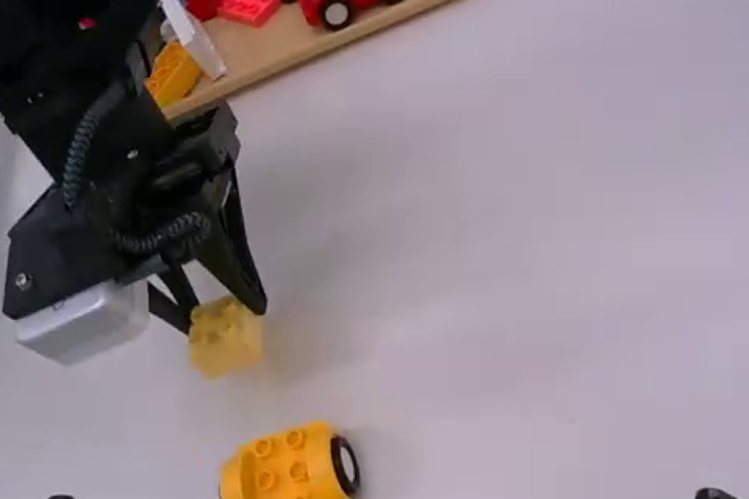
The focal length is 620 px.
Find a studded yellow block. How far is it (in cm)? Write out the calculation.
Position in the image: (225, 333)
Endpoints: (191, 347), (262, 323)
Size in the image = sqrt((262 - 191)**2 + (347 - 323)**2) = 75 px
True size ~ 3.8 cm
Depth = focal length * true size / size in the image = 620 * 3.8 / 75 = 31.4 cm
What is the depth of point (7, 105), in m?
0.233
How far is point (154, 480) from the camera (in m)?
0.333
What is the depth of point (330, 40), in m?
0.465
